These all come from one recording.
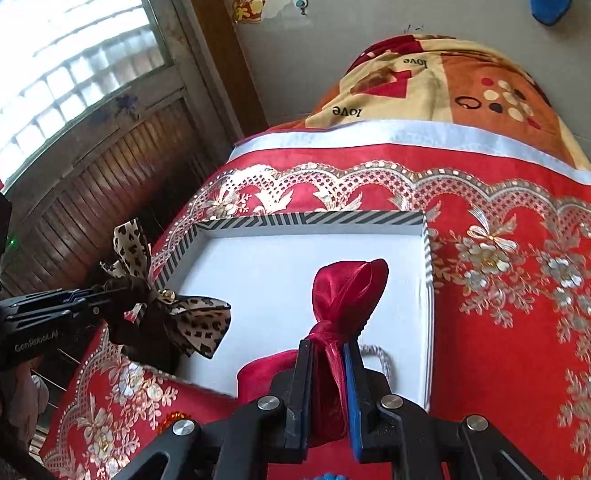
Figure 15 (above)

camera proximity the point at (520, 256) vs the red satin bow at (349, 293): The red satin bow at (349, 293)
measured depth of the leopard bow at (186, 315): 19.8 centimeters
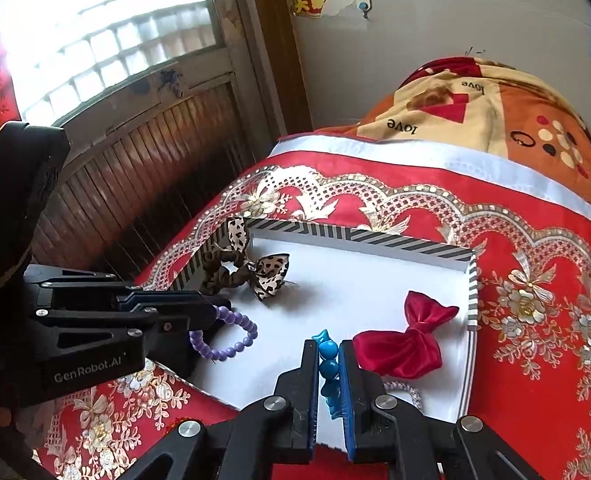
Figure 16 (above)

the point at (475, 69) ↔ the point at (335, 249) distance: 53.4 centimeters
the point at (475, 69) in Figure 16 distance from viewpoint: 42.9 centimeters
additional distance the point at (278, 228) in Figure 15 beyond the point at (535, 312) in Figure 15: 17.7 centimeters
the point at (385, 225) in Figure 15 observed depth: 31.3 centimeters
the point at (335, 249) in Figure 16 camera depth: 34.3 centimeters
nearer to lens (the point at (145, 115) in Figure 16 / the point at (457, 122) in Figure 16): The point at (457, 122) in Figure 16
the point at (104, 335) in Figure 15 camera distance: 34.9 centimeters
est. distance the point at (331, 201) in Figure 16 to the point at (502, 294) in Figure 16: 26.5 centimeters
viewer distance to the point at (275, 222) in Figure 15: 36.2 centimeters
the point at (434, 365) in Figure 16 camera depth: 17.5 centimeters
